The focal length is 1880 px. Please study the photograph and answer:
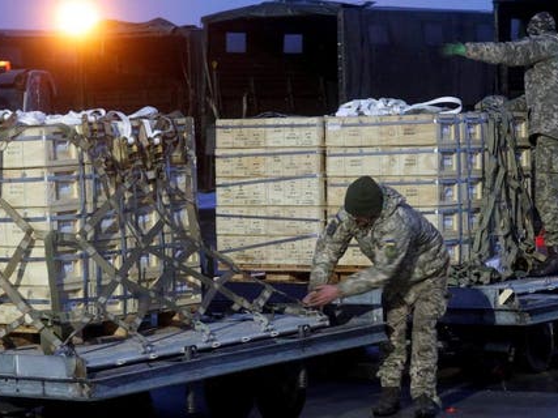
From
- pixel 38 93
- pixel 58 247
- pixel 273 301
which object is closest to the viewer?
pixel 58 247

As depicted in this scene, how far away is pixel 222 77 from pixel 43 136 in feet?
68.7

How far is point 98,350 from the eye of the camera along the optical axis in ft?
32.8

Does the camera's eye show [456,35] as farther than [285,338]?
Yes

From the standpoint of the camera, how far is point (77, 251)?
10.1 m

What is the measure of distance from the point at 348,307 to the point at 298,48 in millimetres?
20409

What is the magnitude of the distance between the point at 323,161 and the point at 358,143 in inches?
14.6

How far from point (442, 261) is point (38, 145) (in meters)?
2.89

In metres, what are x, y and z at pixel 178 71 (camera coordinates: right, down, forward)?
(-1.72, -2.36, 32.14)

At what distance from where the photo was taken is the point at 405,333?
11824mm

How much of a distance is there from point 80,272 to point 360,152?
3.82 m

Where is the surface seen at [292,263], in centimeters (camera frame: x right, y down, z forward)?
(10, 40, 1400)

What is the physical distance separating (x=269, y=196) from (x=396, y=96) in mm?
17207

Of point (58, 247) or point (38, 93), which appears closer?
point (58, 247)

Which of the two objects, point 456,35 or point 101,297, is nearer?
point 101,297

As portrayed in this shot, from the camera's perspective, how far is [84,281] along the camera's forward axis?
10.1 metres

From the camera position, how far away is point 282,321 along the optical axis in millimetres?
11322

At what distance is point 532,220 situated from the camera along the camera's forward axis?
14129mm

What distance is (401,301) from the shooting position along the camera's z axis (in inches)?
460

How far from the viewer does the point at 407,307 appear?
11.7m

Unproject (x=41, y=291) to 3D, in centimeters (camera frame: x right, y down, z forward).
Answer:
(-127, 44, 1005)

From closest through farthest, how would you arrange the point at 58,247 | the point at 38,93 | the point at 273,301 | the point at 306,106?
the point at 58,247 < the point at 273,301 < the point at 38,93 < the point at 306,106

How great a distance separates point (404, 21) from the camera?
31.2 m
